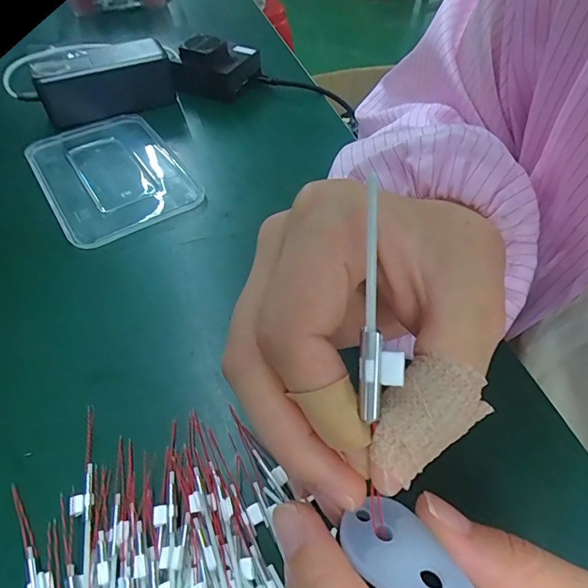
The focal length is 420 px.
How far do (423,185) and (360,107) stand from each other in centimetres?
20.1

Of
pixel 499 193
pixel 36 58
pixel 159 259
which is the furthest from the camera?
pixel 36 58

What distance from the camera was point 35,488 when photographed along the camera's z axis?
21.4 centimetres

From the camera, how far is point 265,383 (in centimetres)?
11.0

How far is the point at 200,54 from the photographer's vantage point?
17.29 inches

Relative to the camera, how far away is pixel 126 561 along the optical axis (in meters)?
0.190

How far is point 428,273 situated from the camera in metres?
0.118

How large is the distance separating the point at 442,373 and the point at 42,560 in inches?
8.02

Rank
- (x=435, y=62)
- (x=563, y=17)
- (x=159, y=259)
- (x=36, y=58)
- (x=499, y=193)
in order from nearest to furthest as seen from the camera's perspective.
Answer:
(x=499, y=193) → (x=563, y=17) → (x=435, y=62) → (x=159, y=259) → (x=36, y=58)

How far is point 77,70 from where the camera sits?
0.407 m

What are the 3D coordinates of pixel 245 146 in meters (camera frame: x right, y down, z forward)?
(-0.048, -0.143, 0.408)

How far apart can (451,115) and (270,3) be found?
1230mm

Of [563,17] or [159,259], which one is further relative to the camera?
[159,259]

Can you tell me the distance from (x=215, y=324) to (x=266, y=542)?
0.132m

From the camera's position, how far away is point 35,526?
0.202 metres

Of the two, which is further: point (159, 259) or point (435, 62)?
point (159, 259)

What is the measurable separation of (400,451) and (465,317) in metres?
0.039

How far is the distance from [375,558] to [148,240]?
284 mm

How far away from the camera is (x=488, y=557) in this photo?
0.340 feet

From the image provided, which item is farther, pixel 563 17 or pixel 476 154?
pixel 563 17

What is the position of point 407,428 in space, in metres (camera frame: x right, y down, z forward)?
(0.027, 0.032, 0.101)

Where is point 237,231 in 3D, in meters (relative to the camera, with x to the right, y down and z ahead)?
(-0.045, -0.050, 0.335)

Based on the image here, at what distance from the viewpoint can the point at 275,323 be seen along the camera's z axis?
10.4 cm
